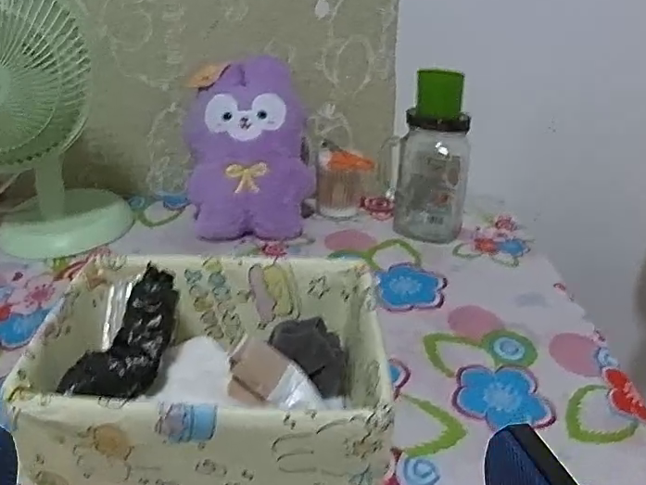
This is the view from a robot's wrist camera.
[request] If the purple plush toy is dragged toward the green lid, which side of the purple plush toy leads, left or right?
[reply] right
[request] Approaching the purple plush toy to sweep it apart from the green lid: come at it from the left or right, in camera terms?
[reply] right
